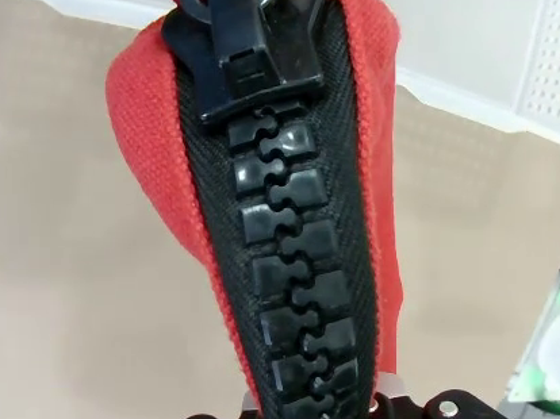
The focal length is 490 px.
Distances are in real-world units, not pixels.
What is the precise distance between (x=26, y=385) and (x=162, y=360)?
0.130 m

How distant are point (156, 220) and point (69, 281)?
0.086 meters

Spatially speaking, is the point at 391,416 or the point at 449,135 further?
the point at 449,135

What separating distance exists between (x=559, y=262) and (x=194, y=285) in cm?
36.1

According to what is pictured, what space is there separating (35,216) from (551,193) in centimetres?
44.8

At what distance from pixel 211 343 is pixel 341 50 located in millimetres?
348

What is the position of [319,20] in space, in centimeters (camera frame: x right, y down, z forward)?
(0.7, -3.4, 8.4)

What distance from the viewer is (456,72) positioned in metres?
0.359

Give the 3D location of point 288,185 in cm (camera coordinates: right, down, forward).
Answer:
(0.1, -0.4, 7.6)

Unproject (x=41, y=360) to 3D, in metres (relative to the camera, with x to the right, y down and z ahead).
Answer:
(-0.203, 0.127, 0.370)

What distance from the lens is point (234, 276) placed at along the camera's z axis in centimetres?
7.9

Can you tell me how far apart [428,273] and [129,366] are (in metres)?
0.270

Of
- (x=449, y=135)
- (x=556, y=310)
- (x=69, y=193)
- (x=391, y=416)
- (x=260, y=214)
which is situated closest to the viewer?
(x=260, y=214)

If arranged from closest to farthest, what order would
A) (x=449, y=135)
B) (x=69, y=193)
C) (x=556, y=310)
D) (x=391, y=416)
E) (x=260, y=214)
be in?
1. (x=260, y=214)
2. (x=391, y=416)
3. (x=69, y=193)
4. (x=449, y=135)
5. (x=556, y=310)

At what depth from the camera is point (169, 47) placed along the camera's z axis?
0.286 ft

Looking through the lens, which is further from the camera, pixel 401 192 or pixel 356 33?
pixel 401 192

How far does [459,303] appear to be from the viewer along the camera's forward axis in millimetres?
434

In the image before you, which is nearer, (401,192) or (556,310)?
(401,192)

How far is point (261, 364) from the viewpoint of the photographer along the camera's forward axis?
79 millimetres

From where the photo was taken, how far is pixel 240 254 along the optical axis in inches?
3.07

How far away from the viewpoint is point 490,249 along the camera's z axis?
16.62 inches

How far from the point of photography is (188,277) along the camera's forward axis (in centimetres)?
37.2

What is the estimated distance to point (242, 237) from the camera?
3.05 inches
